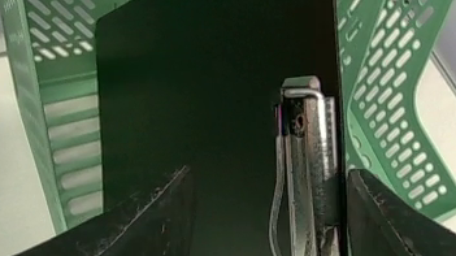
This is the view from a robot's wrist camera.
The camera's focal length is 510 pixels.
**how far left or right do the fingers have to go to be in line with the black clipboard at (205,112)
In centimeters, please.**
left: 3 centimetres

